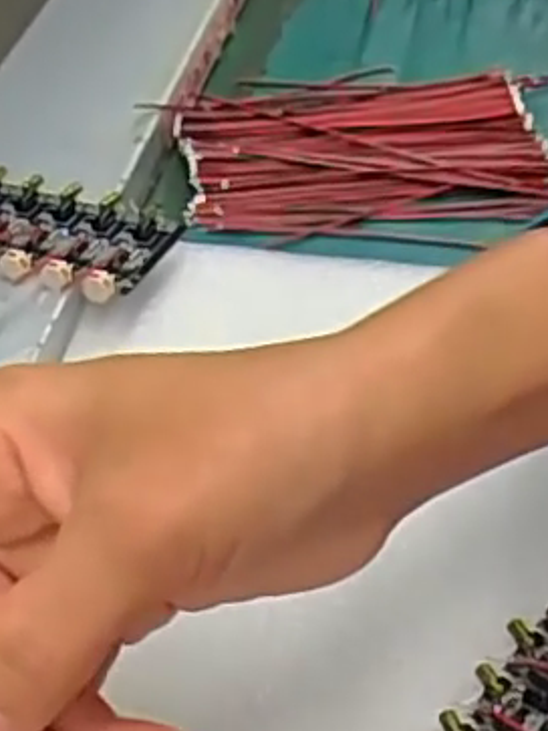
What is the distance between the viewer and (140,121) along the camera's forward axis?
17.18 inches

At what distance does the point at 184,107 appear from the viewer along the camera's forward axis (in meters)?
0.45

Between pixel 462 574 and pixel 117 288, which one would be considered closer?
pixel 462 574

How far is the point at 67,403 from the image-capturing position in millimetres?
195

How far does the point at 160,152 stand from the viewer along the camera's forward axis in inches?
17.72

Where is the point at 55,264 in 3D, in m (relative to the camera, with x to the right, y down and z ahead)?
(-0.070, -0.032, 0.365)

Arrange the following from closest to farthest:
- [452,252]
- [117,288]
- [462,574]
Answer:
[462,574]
[117,288]
[452,252]

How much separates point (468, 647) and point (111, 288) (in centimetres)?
15.5

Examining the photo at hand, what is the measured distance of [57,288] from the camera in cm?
36.0

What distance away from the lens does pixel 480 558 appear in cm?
29.9

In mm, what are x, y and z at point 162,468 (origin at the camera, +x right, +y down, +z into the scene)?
(-18, 16, 183)

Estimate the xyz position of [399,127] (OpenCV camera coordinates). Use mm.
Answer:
(48, -92, 452)

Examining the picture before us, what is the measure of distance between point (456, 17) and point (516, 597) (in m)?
0.33

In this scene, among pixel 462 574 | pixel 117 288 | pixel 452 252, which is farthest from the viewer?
pixel 452 252

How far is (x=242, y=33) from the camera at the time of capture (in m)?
0.53

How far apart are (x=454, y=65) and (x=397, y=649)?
30.9 centimetres

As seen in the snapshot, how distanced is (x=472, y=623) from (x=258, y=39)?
0.32m

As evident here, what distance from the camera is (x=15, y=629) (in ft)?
0.58

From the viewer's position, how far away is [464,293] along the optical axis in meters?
0.22

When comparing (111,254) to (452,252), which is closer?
(111,254)

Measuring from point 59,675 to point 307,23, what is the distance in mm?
412

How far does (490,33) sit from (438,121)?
4.04 inches
